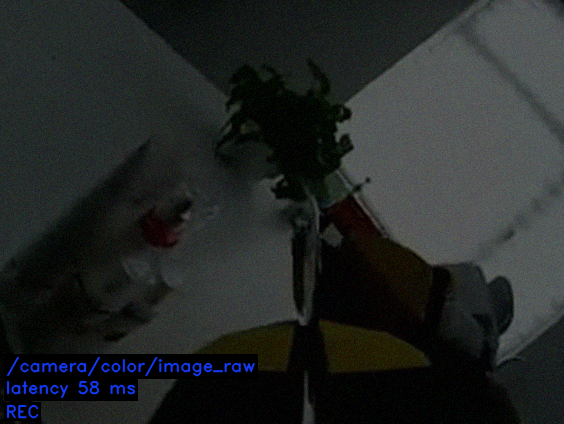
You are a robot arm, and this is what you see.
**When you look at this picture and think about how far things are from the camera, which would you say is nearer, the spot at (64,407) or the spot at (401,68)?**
Of the two, the spot at (64,407) and the spot at (401,68), the one nearest the camera is the spot at (64,407).

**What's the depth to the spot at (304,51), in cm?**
In camera coordinates, the spot at (304,51) has a depth of 278.3 cm.

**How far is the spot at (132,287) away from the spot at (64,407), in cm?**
Measured in 3D, the distance from the spot at (132,287) to the spot at (64,407) is 12.0 cm.

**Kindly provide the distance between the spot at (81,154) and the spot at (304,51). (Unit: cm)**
From the spot at (81,154) to the spot at (304,51) it is 246.3 cm.

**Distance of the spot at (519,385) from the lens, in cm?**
The spot at (519,385) is at a depth of 212.8 cm.

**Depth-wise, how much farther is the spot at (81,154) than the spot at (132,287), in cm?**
The distance from the camera to the spot at (81,154) exceeds that to the spot at (132,287) by 26.4 cm.

